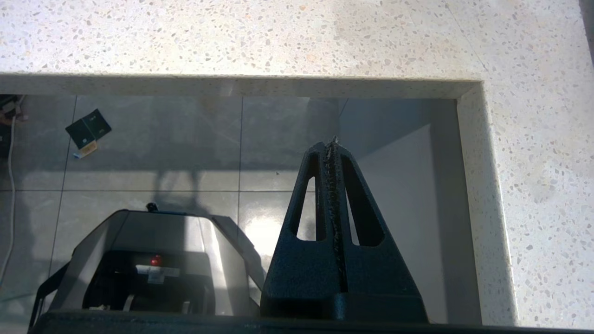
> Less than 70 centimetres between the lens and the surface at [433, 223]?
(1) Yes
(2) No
(1) Yes
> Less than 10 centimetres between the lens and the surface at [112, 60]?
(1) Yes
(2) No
(2) No
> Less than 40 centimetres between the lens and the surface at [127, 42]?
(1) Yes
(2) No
(1) Yes
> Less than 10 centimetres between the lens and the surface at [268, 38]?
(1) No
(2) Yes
(1) No
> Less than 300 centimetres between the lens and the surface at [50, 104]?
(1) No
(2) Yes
(2) Yes
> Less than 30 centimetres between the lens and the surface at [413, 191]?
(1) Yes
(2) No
(2) No
